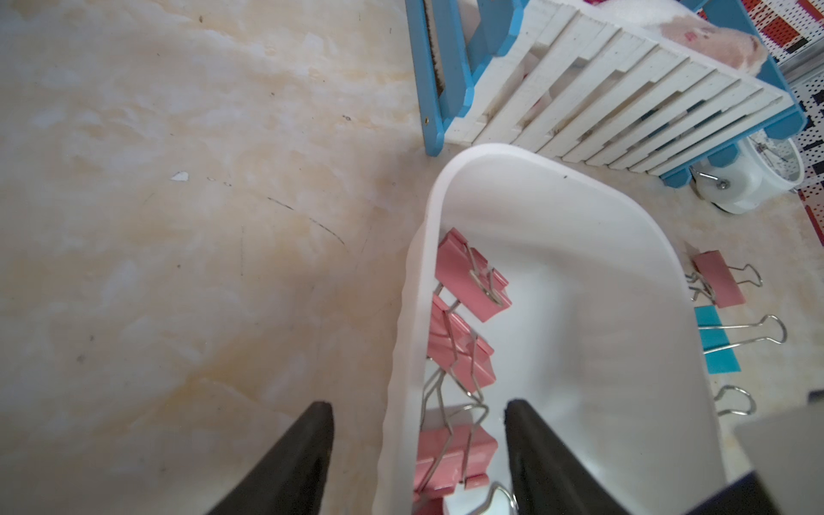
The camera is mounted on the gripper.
Prompt: distance gripper fingertips→the pink clip? Report lengths in metres. No need to be exact. Just the number.
Response: 0.35

